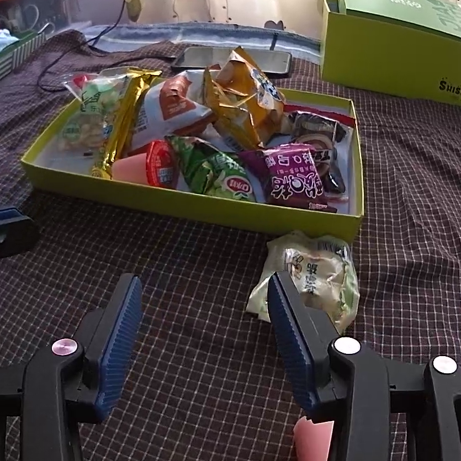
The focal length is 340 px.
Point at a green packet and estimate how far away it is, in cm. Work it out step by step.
Location: (210, 171)
Edge pixels: (205, 194), (214, 146)
Span in pixels = sqrt((214 - 205)^2 + (194 - 146)^2) = 49 px
Physical span ≈ 3.7 cm
Distance from the camera = focal length * physical span / span in pixels = 340 * 3.7 / 49 = 25.7 cm
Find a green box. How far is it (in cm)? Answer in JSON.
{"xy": [388, 39], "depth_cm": 33.2}
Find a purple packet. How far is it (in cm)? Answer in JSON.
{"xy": [287, 171], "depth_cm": 22.9}
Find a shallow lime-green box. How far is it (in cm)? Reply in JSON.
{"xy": [235, 213], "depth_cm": 23.0}
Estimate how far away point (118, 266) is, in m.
0.226
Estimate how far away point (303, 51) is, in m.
0.487
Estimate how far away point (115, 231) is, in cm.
24.9
